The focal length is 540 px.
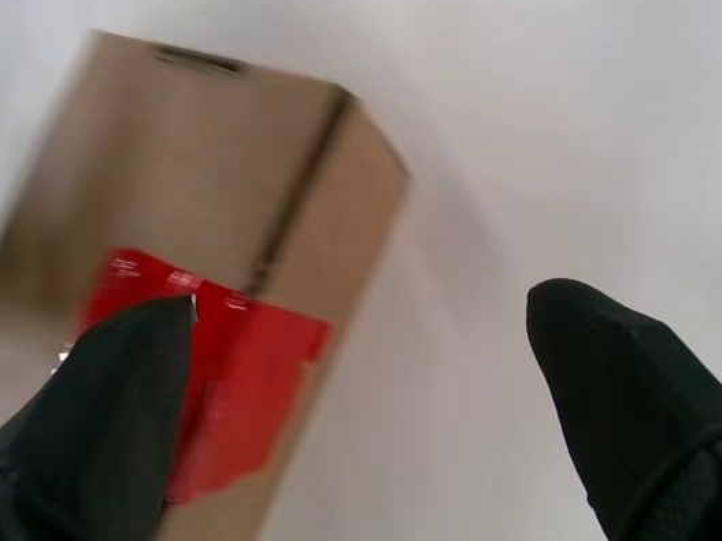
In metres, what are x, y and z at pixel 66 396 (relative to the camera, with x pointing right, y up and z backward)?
(-0.034, -0.015, -0.061)

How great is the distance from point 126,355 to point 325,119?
0.086 metres

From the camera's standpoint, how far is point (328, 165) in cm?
14.3

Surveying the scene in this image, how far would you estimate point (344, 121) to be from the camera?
143mm

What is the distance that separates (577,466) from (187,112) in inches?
5.22

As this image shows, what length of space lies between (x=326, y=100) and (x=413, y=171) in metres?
0.063

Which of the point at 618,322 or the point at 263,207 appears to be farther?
the point at 263,207

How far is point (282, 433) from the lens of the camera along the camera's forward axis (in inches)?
6.77

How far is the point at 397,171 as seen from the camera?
0.183m

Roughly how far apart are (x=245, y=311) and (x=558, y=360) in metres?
0.072

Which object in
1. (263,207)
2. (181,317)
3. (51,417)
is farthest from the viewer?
(263,207)

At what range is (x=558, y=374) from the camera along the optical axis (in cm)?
9.1

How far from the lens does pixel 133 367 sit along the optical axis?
6.9cm

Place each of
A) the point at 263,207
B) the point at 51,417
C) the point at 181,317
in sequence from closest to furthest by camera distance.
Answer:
the point at 51,417 → the point at 181,317 → the point at 263,207

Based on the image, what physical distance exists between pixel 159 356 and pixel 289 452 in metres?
0.115

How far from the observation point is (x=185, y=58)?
0.160 metres

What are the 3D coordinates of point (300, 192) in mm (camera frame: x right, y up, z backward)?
(-15, 20, -135)

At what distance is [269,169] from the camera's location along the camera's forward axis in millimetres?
138

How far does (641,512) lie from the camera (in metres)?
0.067

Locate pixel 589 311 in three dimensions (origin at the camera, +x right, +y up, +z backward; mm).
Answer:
(34, -6, -82)
